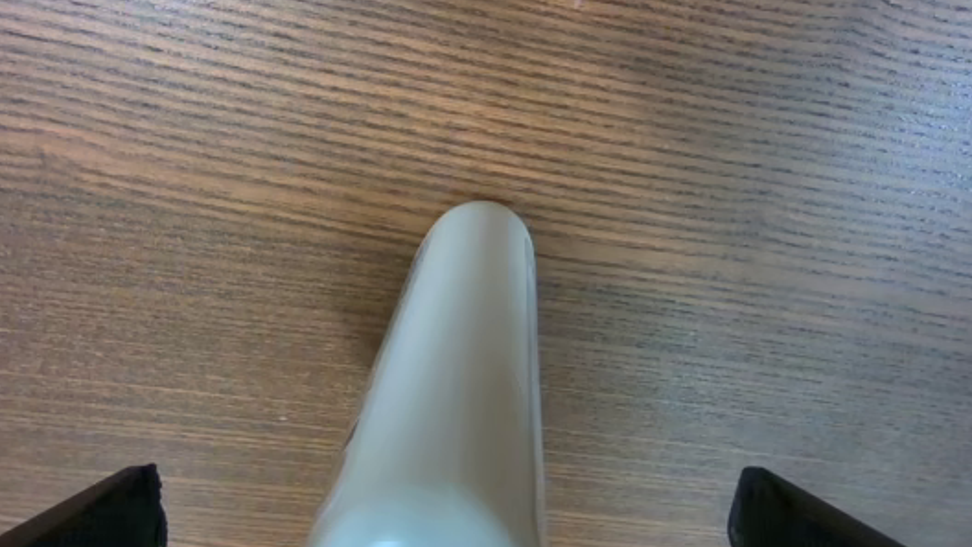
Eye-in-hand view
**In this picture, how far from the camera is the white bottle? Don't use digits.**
Sixty-seven millimetres

